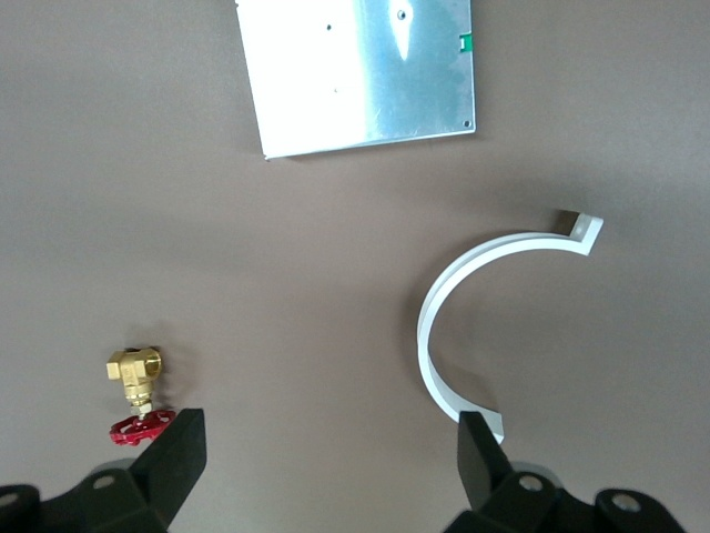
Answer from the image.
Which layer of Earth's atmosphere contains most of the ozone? Most of the ozone is found in the stratosphere.
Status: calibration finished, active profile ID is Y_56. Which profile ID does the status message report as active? The active profile ID is Y_56.
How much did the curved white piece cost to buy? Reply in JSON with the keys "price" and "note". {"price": null, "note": "The photo can't show what it cost."}
camera to the spot at pixel (444, 41) distance pls It's roughly 24.0 cm from the lens.
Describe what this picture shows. Seen from above between two black gripper fingers, a brass valve with a red handle, a curved white piece and a shiny silver metal panel are spread out on a plain greyish-brown surface.
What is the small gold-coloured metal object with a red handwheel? A brass valve
How far is the spot at pixel (294, 247) from me, looking through this camera? It's 32.5 cm away.
In this picture, how far from the camera is the silver plate near (362, 72)? 24.9 cm from the camera.
Guess how far the brass valve near (134, 388) is from the lens. Depth: 35.2 cm.
